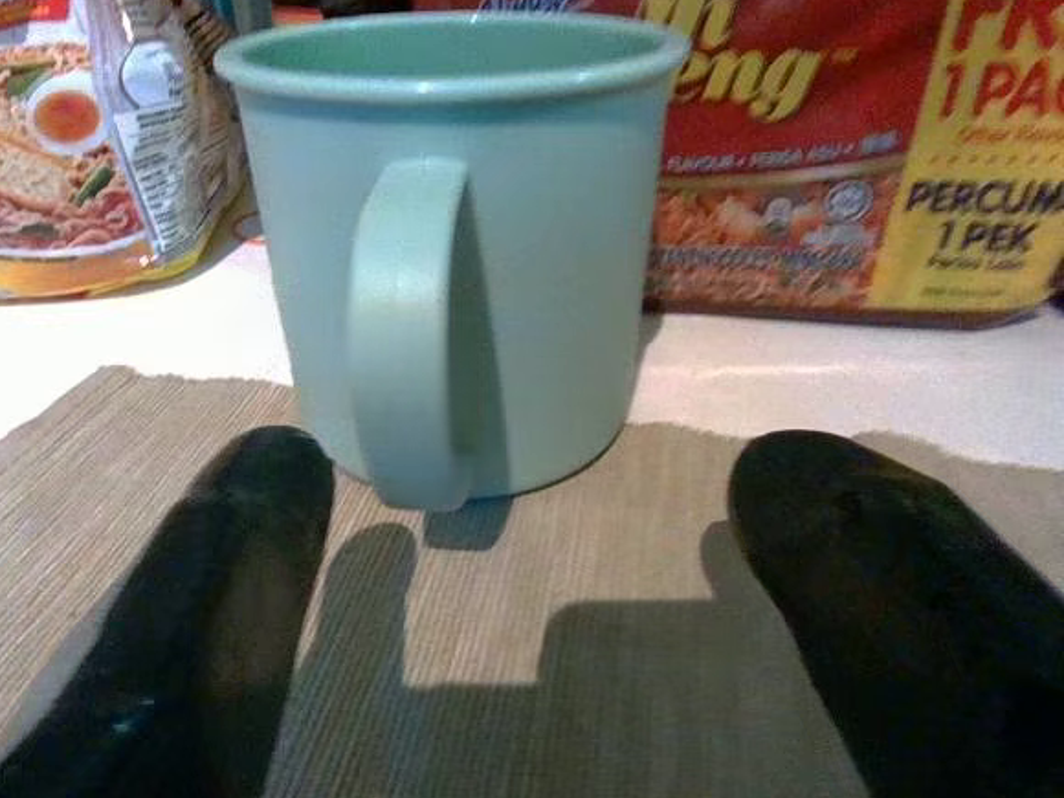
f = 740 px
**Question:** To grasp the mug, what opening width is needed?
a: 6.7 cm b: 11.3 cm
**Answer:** a: 6.7 cm

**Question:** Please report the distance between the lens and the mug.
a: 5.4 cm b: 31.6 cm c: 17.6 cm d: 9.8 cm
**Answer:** d: 9.8 cm

